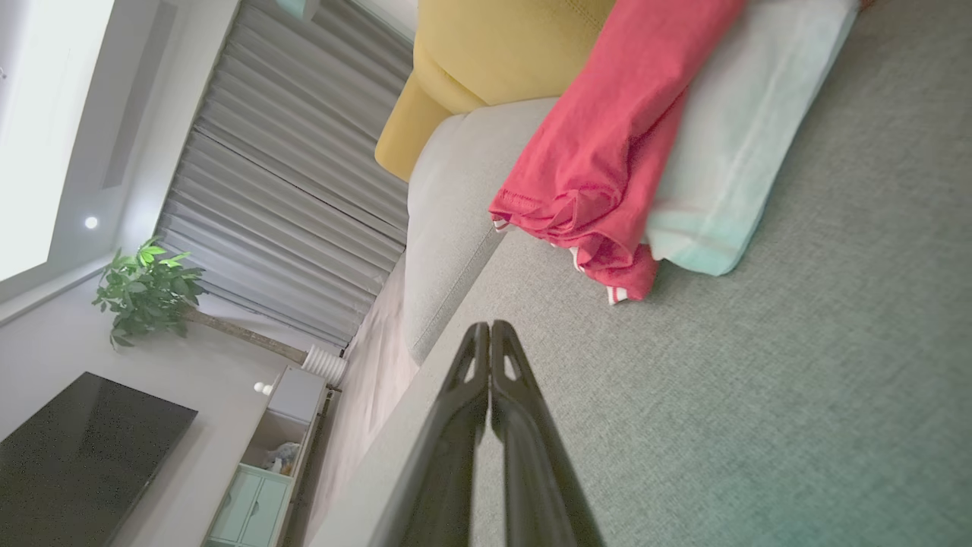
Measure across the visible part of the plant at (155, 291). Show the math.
Real size ≈ 73.6 cm
Edges: (110, 311), (202, 271)
Apparent size = √((202 − 110)² + (311 − 271)²) = 100 px
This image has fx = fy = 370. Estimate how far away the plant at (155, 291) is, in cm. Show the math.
Depth = focal length × real size ÷ apparent size = 370 × 73.6 ÷ 100 = 272.3 cm
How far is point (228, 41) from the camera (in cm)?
286.0
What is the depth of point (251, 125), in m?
3.124
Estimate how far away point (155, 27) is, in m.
2.490
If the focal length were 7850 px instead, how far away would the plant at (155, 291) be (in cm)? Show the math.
Depth = focal length × real size ÷ apparent size = 7850 × 73.6 ÷ 100 = 5777.6 cm
